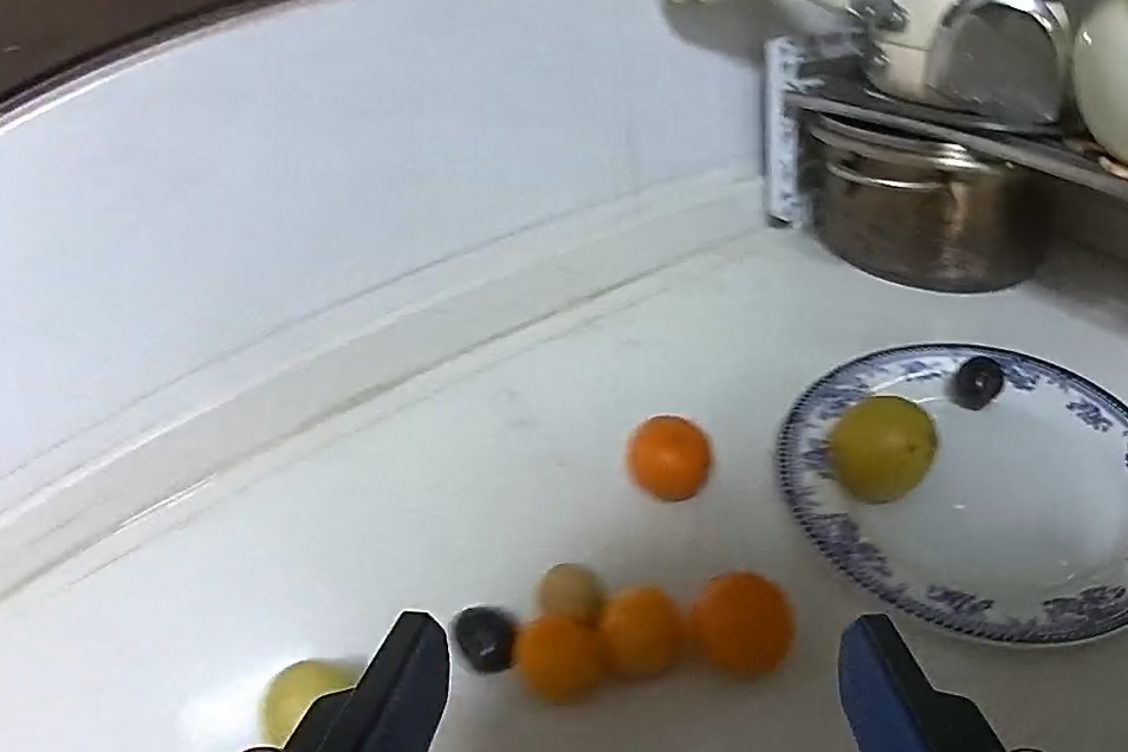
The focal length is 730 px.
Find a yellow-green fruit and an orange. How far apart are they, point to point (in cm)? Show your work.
Yellow-green fruit: at (885, 439), depth ≈ 30.7 cm
Orange: at (740, 620), depth ≈ 25.0 cm
Gap across the image ≈ 9.6 cm
Depth gap = 30.7 - 25.0 = 5.7 cm
Straight-line distance = √(gap across the image² + depth gap²) = √(9.6² + 5.7²) = 11.2 cm
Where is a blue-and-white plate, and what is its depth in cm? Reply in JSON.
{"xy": [1022, 535], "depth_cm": 30.3}
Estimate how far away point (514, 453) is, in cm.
38.4
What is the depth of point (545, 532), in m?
0.335
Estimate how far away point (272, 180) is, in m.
0.350
